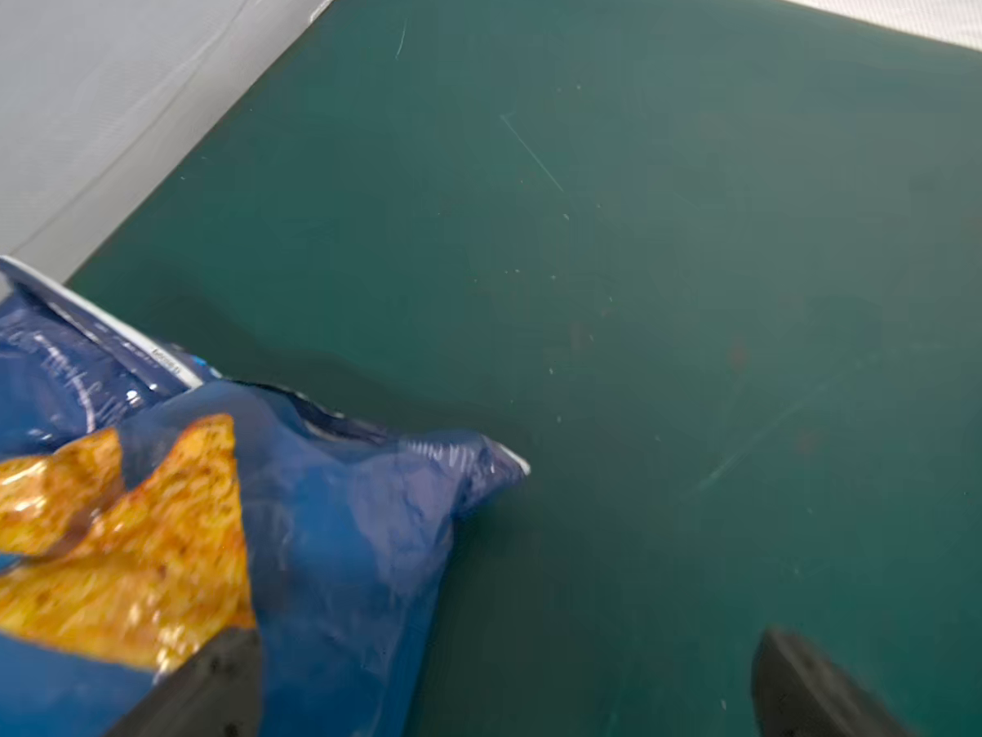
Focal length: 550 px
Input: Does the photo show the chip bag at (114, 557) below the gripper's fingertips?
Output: No.
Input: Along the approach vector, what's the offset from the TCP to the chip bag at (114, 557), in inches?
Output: Approx. 0.7 inches.
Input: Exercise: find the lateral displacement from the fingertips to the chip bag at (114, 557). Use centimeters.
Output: Approximately 7.7 centimeters to the left.
